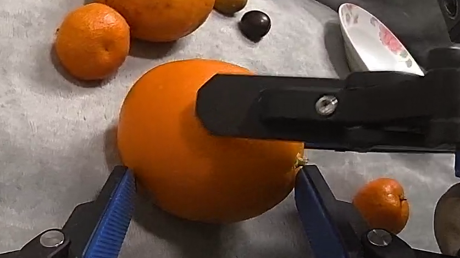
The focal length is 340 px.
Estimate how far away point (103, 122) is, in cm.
14.8
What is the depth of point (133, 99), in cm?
12.0
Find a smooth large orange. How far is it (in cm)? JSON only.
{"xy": [205, 177], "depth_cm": 10.5}
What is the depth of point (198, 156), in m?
0.105
